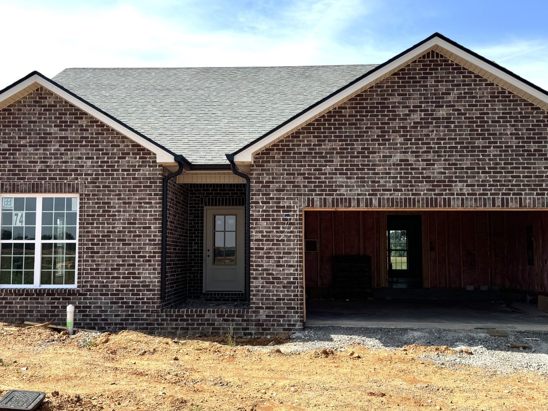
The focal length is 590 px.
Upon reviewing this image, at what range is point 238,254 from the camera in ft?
50.0

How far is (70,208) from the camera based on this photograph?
11980 millimetres

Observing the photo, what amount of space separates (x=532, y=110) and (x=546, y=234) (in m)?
4.23

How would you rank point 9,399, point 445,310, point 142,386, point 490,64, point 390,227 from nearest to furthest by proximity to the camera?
point 9,399 < point 142,386 < point 490,64 < point 445,310 < point 390,227

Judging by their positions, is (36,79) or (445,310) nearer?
(36,79)

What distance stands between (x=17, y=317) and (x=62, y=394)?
16.6ft

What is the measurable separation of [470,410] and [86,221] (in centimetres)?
794

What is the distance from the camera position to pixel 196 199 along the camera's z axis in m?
15.0

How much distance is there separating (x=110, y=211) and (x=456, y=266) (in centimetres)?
1047

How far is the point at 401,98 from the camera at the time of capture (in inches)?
460

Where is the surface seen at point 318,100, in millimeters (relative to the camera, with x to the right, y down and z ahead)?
(1148, -2738, 15347)

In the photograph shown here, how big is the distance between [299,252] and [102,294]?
4.03m

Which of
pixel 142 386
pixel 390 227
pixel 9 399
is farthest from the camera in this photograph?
pixel 390 227

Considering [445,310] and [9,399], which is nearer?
[9,399]

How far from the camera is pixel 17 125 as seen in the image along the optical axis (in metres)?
12.0

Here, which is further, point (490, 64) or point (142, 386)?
point (490, 64)

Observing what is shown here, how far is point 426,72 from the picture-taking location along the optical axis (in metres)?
11.7

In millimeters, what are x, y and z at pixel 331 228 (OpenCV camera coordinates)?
(1697, 678, 17387)

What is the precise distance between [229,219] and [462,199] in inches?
244

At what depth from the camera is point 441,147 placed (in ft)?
37.9

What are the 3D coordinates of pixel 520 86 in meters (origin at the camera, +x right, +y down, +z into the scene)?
(4.68, -2.28, 11.30)

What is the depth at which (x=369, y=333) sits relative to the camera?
11.5 metres

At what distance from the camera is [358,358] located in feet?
33.3
